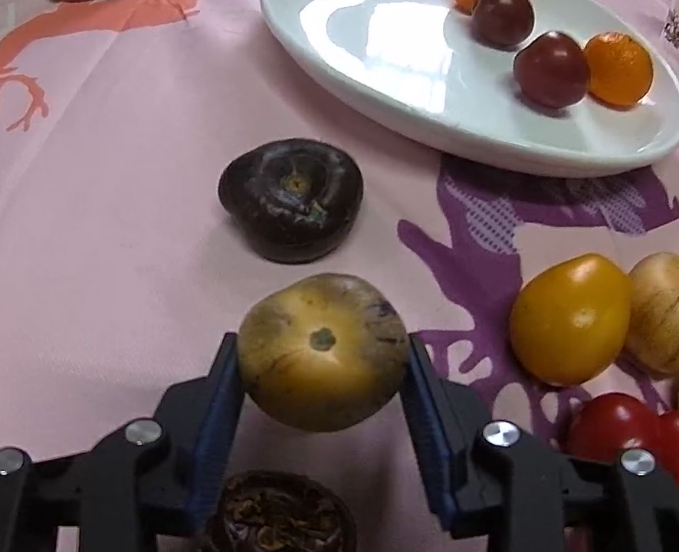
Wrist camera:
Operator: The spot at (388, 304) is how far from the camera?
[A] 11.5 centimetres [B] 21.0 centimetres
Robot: A
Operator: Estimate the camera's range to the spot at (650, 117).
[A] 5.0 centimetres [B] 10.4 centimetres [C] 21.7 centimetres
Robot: C
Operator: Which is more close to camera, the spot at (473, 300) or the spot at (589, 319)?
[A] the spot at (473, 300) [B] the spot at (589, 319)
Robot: B
